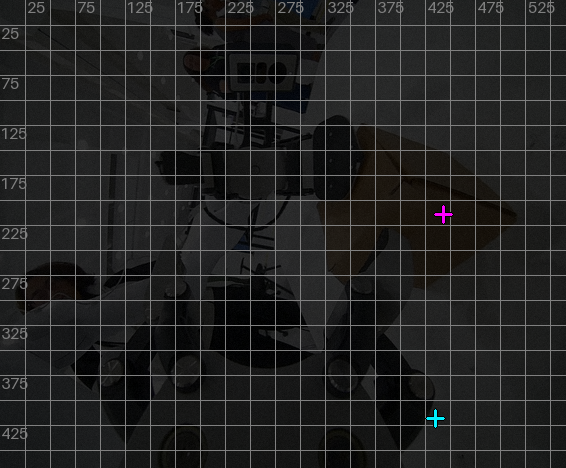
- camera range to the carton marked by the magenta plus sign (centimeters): 11.3
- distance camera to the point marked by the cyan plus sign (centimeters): 13.0
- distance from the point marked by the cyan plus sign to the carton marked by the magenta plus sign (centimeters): 14.0
